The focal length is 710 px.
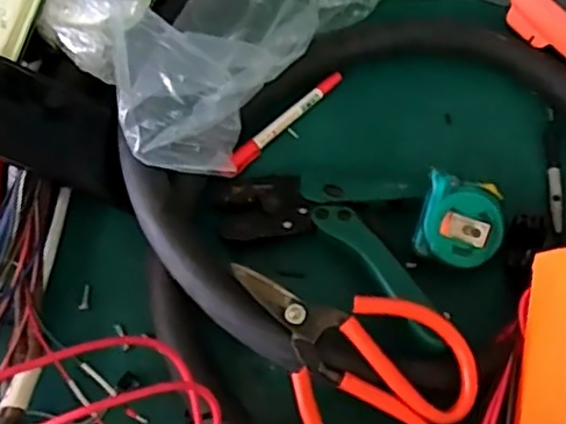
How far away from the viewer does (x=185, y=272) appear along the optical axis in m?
0.49

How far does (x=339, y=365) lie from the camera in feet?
1.52

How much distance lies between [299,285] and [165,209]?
0.397 feet

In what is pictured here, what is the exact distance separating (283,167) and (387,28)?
161 millimetres

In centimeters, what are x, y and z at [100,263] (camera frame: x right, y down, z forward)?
(-14.4, 4.0, 56.2)

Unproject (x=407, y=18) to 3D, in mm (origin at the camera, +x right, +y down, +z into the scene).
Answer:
(113, -176, 630)

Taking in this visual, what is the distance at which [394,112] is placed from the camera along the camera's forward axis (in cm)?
60.6

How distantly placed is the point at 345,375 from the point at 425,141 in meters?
0.23

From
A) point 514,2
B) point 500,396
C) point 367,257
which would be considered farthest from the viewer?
point 514,2

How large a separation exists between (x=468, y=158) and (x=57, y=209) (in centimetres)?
33.8

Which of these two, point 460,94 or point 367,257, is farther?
point 460,94

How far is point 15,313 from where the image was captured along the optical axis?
1.640ft

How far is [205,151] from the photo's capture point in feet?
1.78

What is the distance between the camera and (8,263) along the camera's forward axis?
50.0 centimetres

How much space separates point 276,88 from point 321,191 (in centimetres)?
9.4

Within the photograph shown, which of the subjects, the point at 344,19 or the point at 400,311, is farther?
the point at 344,19

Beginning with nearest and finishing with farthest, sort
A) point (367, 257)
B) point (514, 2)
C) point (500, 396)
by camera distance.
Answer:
point (500, 396) → point (367, 257) → point (514, 2)

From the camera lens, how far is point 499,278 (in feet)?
1.77

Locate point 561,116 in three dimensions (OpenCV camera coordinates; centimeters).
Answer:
(23.2, -7.9, 58.0)

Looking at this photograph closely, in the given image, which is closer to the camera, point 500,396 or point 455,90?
point 500,396

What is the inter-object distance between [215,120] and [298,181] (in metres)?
0.08

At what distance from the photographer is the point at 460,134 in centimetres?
59.5

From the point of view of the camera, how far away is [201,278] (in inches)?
19.33
